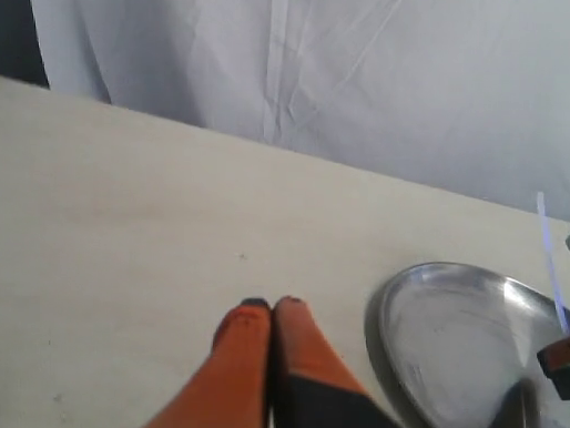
how far past pixel (x=184, y=170) is pixel (x=369, y=17), depth-wise
I need it in cm. Tell me briefly. Pixel (x=369, y=17) is 18.2 centimeters farther back.
Work out whether pixel (x=565, y=329) or pixel (x=479, y=39) is the more distant one. Tell me briefly. Pixel (x=479, y=39) is further.
camera to pixel (x=170, y=82) distance pls
I need it in cm. Tell me briefly. Around 81.9 centimeters.
So how far away from us is pixel (x=136, y=308) in this picture? I need it in cm. Tell me briefly. Looks like 41.0 centimeters.
Report the depth value at pixel (x=384, y=349). I need it in cm. Tell me briefly. 44.2 centimeters from the camera.
